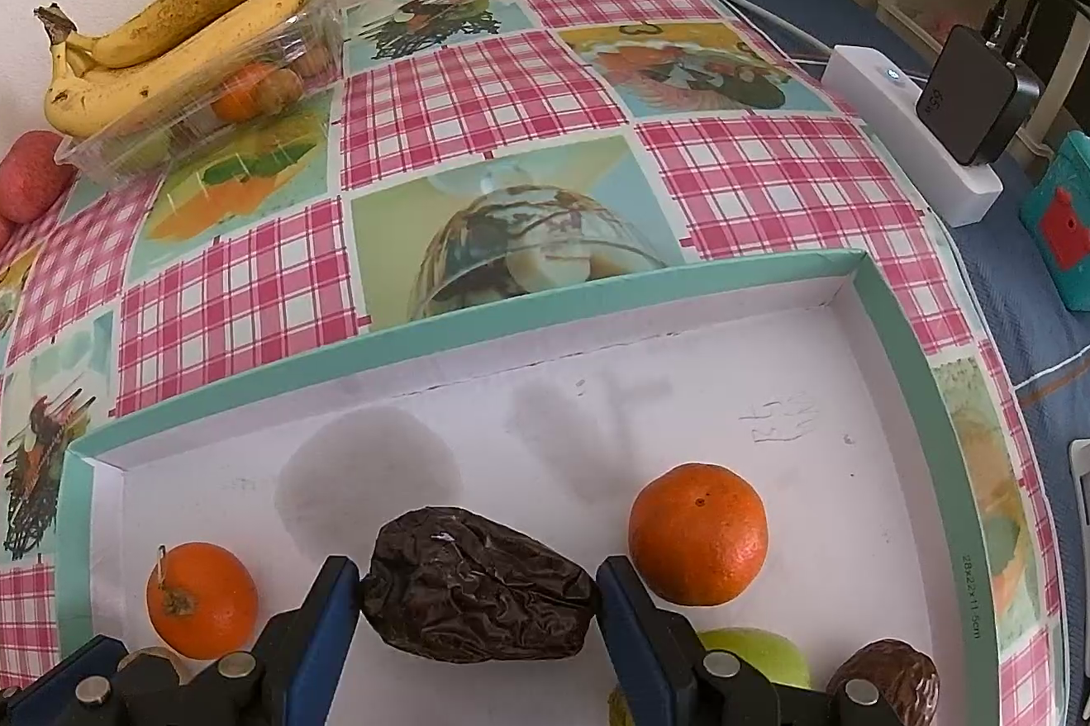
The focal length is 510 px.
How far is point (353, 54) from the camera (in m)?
0.24
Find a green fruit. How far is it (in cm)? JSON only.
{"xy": [771, 654], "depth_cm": 9.1}
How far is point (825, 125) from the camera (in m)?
0.16
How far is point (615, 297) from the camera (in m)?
0.13
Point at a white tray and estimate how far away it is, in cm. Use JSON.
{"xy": [532, 411], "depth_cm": 15.1}
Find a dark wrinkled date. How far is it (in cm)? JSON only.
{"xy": [454, 586], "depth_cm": 10.4}
